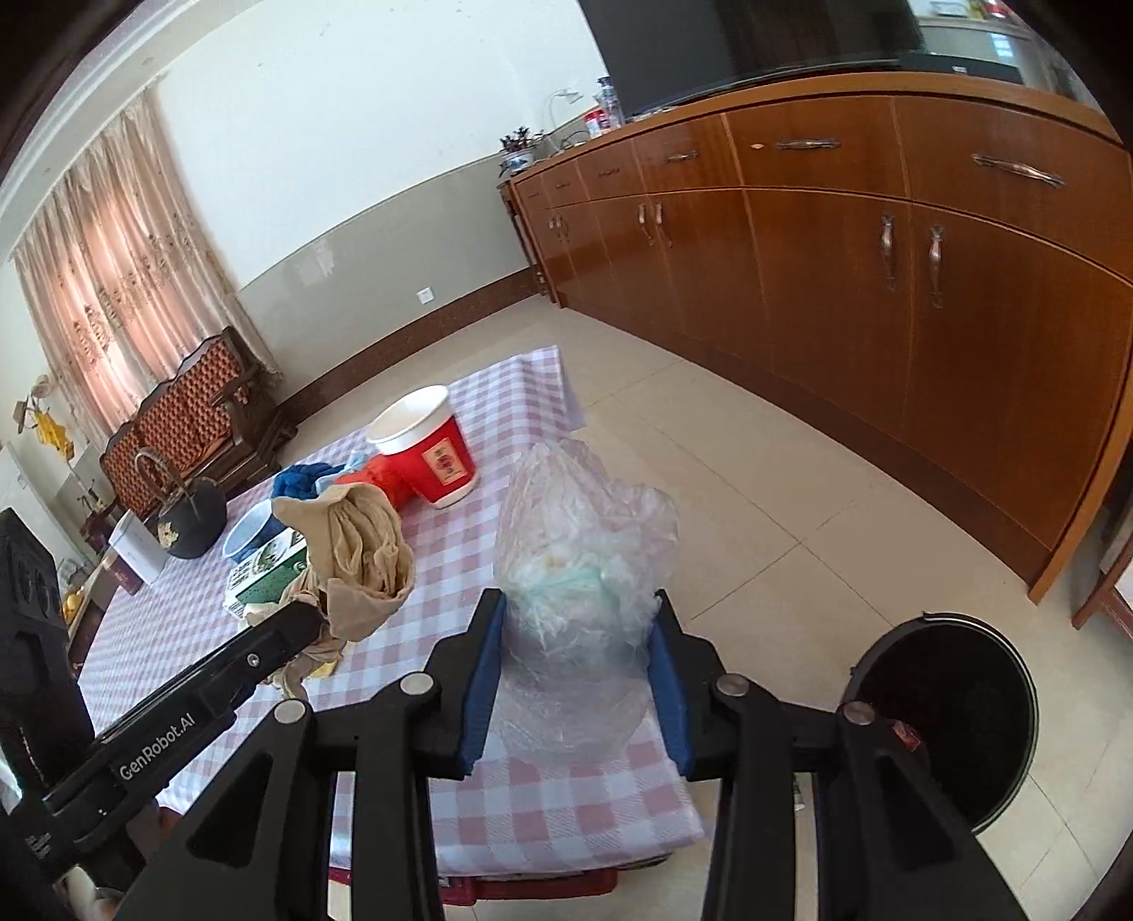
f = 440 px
will need to grip the paper cup at (415, 433), how wide is it
[A] 2.3 in [B] 1.4 in
Answer: [A] 2.3 in
i need the depth for the paper cup at (415, 433)
[A] 22.6 in [B] 5.9 in [C] 11.6 in
Answer: [C] 11.6 in
